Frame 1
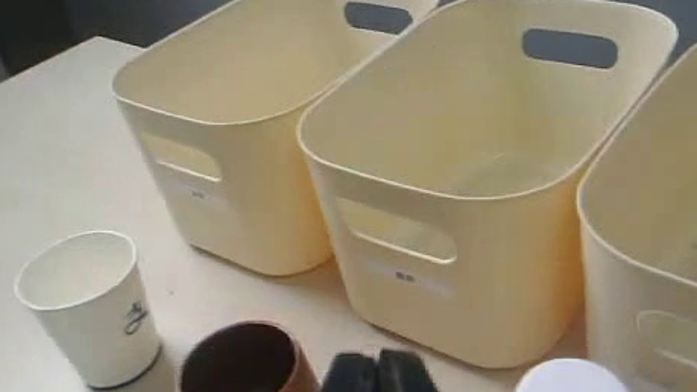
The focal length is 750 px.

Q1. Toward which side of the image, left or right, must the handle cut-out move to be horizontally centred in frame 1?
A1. left

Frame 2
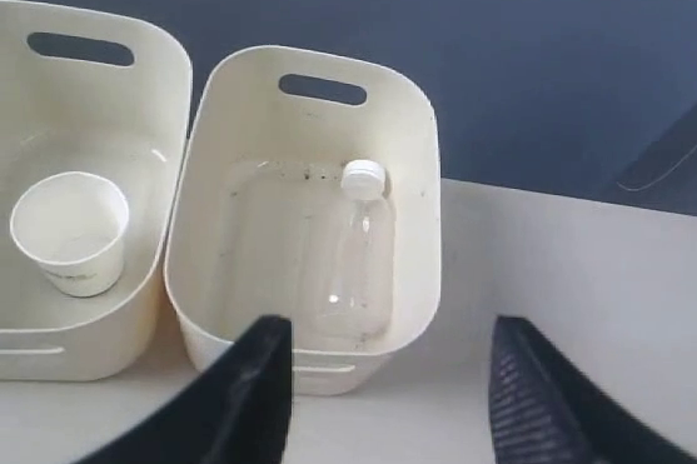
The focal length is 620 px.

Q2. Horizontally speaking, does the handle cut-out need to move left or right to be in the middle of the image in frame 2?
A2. right

